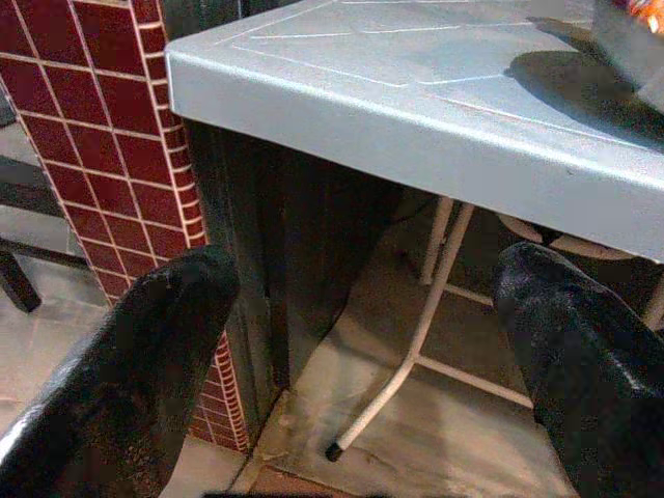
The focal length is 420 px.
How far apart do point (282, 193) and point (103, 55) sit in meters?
0.23

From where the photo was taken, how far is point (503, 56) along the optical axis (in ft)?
1.06

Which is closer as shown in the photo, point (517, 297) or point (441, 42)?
point (517, 297)

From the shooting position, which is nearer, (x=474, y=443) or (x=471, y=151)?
(x=471, y=151)

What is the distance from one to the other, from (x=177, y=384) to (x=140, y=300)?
0.62 inches

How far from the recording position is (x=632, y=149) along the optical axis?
218 mm

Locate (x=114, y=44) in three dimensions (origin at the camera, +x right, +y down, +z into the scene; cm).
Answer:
(-15.4, -14.3, 29.6)

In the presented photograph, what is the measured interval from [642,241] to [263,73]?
231 millimetres

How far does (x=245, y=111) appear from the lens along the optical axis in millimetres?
273

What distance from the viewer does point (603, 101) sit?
10.45 inches

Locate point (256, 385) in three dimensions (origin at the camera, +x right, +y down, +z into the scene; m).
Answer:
(-0.133, 0.239, 0.728)

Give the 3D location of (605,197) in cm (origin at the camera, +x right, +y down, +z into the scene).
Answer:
(13.6, -2.5, 21.0)

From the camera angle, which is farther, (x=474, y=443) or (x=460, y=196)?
(x=474, y=443)

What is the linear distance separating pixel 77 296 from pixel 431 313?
0.78 meters

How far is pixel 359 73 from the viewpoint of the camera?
0.27m

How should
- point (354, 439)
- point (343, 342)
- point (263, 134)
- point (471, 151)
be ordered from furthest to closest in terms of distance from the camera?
point (343, 342) → point (354, 439) → point (263, 134) → point (471, 151)

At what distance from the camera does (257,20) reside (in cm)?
34.6

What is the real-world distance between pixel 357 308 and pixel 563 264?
92.6 cm

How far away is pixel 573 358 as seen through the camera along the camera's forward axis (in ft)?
0.23

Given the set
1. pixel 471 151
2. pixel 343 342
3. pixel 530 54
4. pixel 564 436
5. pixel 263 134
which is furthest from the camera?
pixel 343 342

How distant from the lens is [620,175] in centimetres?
20.3

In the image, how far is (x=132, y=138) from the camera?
0.34 metres

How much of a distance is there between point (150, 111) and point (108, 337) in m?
0.30
